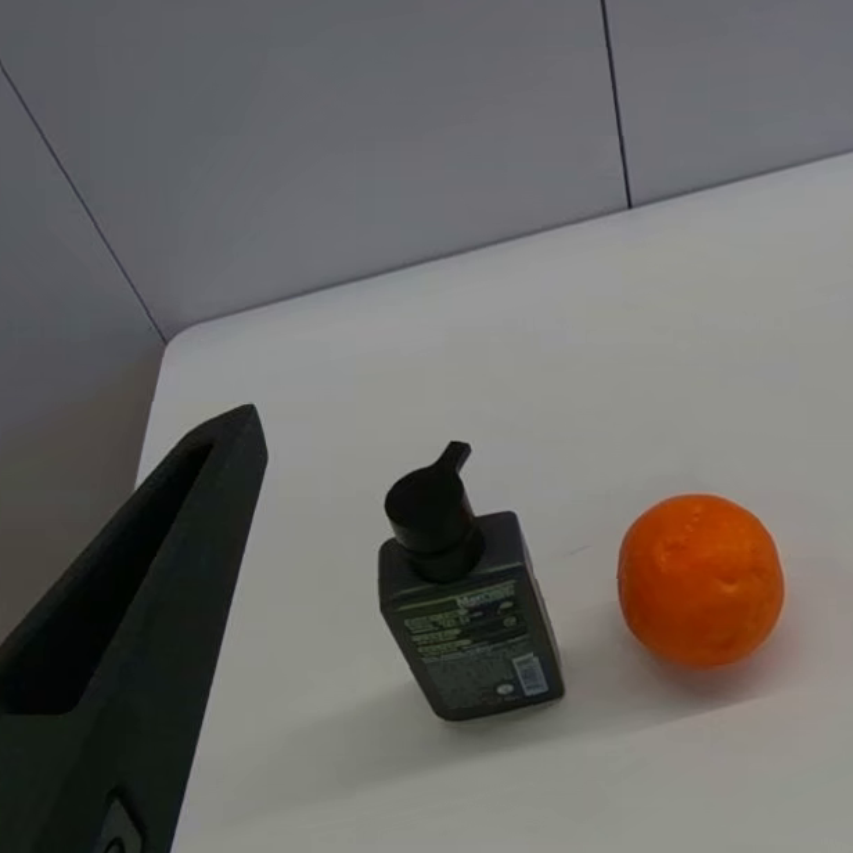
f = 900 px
Before I do anything, I need to know how wide the orange is. 7.3 cm
how far away is the orange from the camera in this shot 38.2 cm
